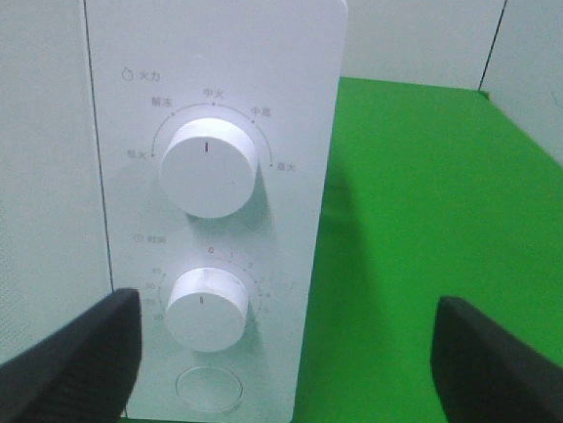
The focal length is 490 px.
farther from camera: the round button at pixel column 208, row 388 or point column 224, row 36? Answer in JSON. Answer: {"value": "round button at pixel column 208, row 388"}
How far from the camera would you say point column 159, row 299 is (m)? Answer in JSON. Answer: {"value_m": 0.229}
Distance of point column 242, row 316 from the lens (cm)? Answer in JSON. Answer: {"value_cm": 21.7}
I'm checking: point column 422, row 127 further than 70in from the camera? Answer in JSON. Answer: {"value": false}
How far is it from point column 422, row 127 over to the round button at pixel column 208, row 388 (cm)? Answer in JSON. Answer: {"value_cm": 58.5}
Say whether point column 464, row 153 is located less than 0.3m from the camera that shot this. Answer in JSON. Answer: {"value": false}
